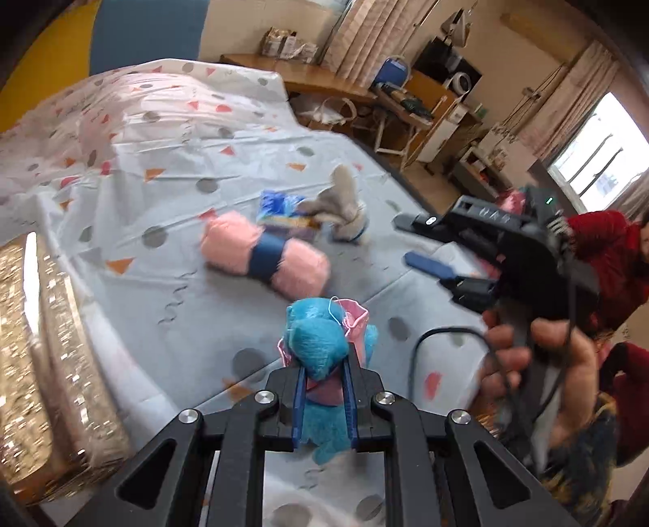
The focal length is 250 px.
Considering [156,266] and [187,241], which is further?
[187,241]

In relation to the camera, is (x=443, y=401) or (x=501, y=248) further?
(x=443, y=401)

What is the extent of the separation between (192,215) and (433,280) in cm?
34.5

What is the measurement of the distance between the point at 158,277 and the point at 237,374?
124mm

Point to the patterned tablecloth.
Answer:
(170,227)

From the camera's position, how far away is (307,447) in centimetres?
17.9

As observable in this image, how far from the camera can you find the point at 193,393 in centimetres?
17.1

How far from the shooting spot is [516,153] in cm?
160.5

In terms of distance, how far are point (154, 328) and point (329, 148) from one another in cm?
43.2

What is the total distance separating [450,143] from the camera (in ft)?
6.781

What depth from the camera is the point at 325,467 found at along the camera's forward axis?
0.173 meters

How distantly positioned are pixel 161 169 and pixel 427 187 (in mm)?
1961

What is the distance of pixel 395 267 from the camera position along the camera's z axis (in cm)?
33.6

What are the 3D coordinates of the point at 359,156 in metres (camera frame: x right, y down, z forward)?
(0.078, -0.267, 0.473)

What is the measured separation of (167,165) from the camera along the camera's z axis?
0.265 meters

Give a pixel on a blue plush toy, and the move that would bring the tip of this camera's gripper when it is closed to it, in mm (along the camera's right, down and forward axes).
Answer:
(319,349), offset (-1, -7, -27)

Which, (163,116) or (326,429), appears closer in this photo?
(326,429)

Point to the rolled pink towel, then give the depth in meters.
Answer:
(264, 260), 0.229 meters

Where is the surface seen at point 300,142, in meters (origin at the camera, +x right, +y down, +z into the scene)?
(-0.041, -0.268, 0.419)

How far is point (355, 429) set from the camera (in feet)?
0.222
